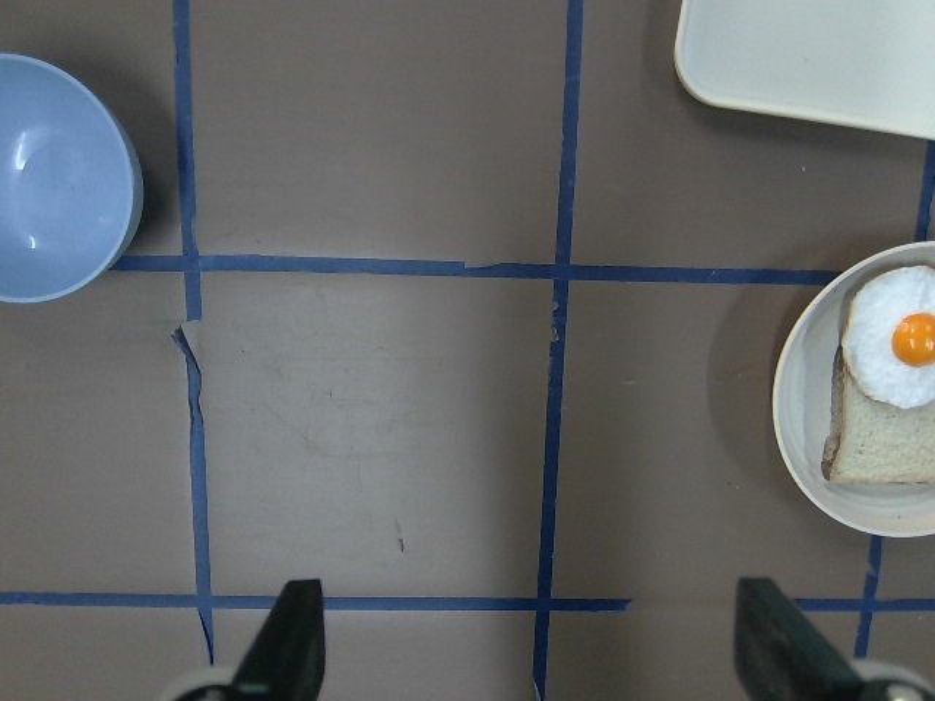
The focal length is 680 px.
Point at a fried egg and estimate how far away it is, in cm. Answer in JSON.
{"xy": [887, 342], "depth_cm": 43.4}
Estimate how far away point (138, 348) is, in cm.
44.6
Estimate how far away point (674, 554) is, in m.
0.485
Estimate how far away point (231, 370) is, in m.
0.450
